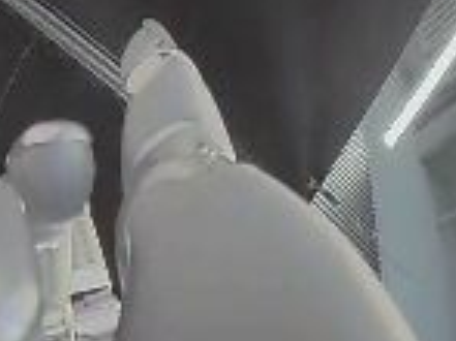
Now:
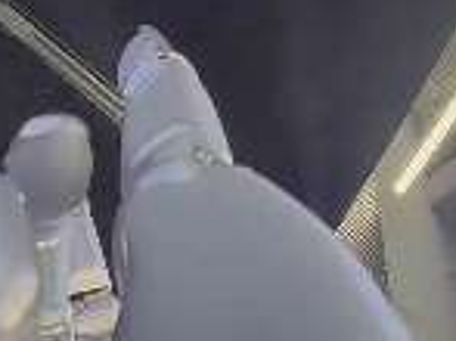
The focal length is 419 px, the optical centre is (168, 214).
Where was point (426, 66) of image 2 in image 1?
[413, 17]
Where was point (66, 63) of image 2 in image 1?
[48, 21]
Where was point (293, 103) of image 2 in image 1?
[278, 54]
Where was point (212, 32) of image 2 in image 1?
out of view
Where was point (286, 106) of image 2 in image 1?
[271, 57]
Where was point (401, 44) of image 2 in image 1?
out of view
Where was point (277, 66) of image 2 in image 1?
[261, 17]
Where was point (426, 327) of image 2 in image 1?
[415, 277]
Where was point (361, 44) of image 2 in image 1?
out of view
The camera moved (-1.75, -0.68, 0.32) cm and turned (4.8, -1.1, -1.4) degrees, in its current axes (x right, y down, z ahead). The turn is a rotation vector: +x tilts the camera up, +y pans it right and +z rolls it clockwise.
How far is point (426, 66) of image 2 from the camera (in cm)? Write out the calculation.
In image 1: (413, 17)
Lens distortion: too large to triangulate
Depth: about 125.3 cm
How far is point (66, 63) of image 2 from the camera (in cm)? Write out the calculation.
In image 1: (48, 21)
Lens distortion: too large to triangulate
Depth: about 92.3 cm
